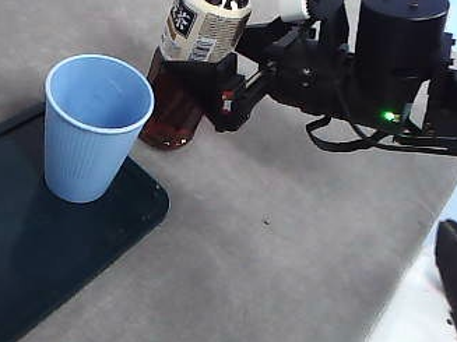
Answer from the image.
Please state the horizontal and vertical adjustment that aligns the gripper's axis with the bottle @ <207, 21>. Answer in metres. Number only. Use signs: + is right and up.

0.001, -0.059

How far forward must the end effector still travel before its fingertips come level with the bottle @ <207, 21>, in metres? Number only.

0.405

